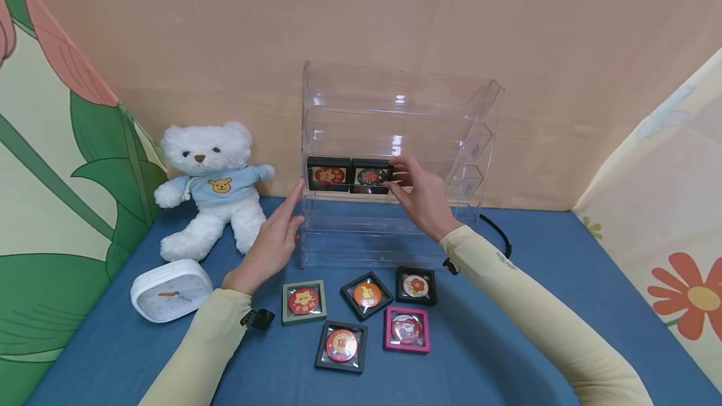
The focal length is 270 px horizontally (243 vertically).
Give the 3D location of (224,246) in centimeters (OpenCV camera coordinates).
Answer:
(-27.6, 9.5, 52.3)

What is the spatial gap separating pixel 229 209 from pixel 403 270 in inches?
14.58

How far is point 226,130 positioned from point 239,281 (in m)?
0.323

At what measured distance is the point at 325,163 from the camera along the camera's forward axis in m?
0.437

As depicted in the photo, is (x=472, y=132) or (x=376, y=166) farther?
(x=472, y=132)

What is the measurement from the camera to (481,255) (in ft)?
1.176

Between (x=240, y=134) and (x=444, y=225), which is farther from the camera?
(x=240, y=134)

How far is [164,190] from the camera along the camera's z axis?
0.493 m

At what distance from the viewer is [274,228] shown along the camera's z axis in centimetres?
39.1

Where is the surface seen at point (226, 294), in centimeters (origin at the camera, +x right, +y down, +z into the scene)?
(-17.4, 12.8, 33.5)

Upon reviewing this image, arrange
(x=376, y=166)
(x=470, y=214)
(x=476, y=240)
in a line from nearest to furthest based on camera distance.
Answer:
1. (x=476, y=240)
2. (x=376, y=166)
3. (x=470, y=214)

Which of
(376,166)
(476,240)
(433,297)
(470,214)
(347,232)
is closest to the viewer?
(476,240)

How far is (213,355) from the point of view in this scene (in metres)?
0.317

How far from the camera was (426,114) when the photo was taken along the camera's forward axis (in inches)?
19.69

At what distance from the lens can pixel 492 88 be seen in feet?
1.482

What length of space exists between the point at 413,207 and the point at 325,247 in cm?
23.4

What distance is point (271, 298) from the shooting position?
46.0 cm

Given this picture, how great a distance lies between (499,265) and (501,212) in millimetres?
397

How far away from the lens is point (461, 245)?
36.8 centimetres

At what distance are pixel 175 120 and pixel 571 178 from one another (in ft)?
5.518

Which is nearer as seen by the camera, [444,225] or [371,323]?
[444,225]

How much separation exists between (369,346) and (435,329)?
116mm

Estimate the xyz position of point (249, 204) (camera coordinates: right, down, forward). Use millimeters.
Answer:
(-235, 4, 543)
